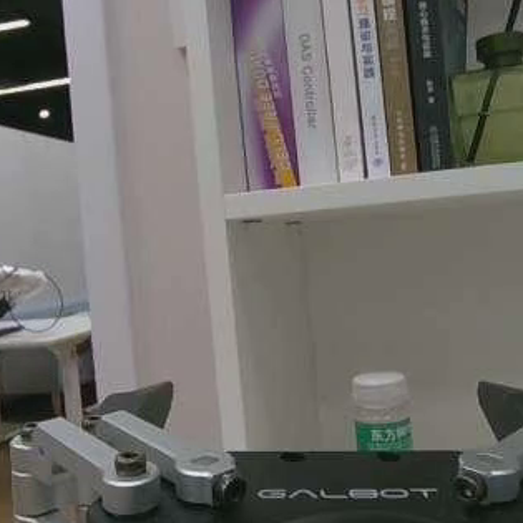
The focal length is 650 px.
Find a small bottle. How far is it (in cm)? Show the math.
Pixel: (381, 392)
Endpoints: (353, 414), (406, 410)
Size in pixels = √((406 - 353)² + (414 - 410)²) = 53 px
Real size ≈ 3.8 cm
Depth = focal length · real size / size in pixels = 650 · 3.8 / 53 = 46.6 cm
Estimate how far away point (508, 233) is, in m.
0.650
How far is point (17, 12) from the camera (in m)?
6.059
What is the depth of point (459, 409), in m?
0.665
